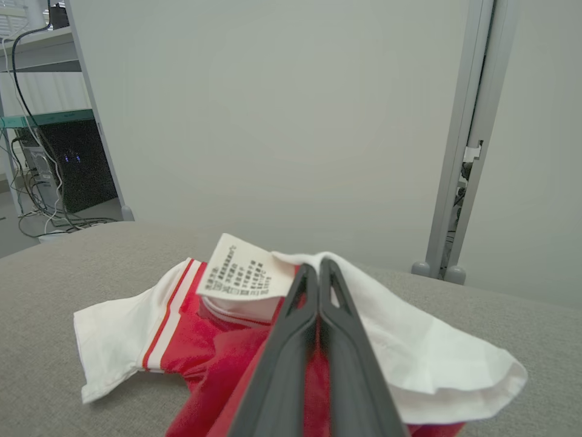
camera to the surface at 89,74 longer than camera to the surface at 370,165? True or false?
true
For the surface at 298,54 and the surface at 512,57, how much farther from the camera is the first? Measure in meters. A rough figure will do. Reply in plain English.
How much farther the surface at 298,54 is than the surface at 512,57 from the camera: 0.15 m.
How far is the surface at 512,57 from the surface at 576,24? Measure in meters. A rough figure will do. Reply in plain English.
Straight-line distance, the surface at 512,57 to the surface at 576,24: 0.09 m.
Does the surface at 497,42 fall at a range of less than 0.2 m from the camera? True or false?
false
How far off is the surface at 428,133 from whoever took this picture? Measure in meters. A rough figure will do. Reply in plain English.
Along the camera's viewing axis, the surface at 428,133 is 0.54 m out.
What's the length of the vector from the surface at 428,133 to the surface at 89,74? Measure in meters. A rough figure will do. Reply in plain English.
The straight-line distance between the surface at 428,133 and the surface at 89,74 is 0.91 m.
